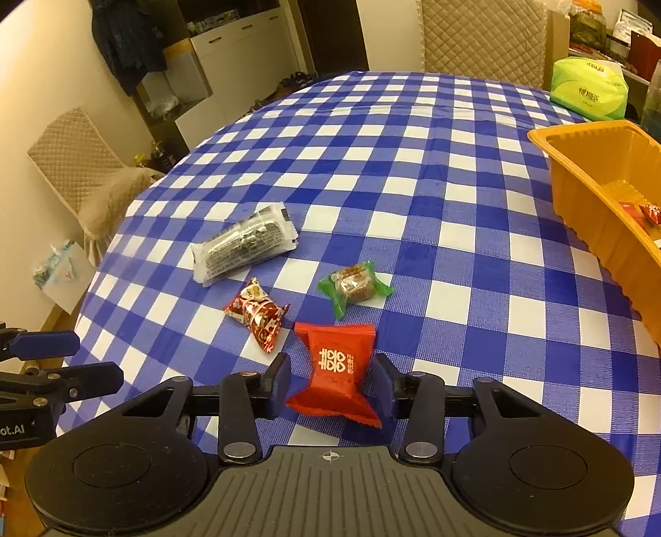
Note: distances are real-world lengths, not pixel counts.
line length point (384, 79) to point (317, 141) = 9.4 inches.
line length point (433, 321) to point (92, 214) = 63.5 inches.
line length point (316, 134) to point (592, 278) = 13.2 inches.
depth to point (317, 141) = 13.8 inches.
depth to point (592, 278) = 6.7 inches.
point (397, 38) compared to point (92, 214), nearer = Point (397, 38).
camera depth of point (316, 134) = 14.3 inches.
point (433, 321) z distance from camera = 7.2 inches.
